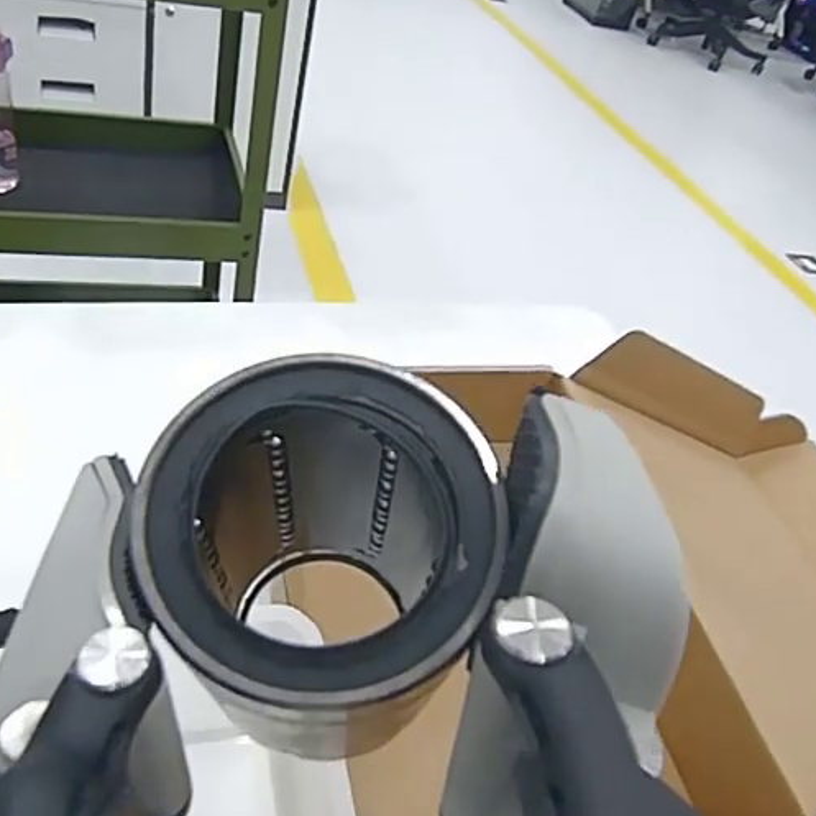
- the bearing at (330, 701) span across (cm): 5.1
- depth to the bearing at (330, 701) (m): 0.096
